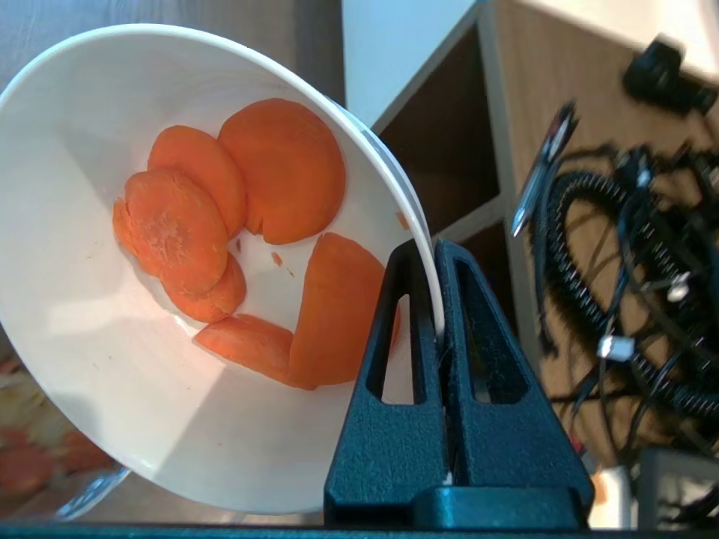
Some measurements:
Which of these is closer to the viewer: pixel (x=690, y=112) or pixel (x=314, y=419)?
Pixel (x=314, y=419).
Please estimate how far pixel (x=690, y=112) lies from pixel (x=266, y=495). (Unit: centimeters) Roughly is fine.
Approximately 55 cm.
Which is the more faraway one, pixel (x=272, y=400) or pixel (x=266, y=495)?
Pixel (x=272, y=400).
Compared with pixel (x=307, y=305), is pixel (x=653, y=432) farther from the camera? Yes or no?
Yes.
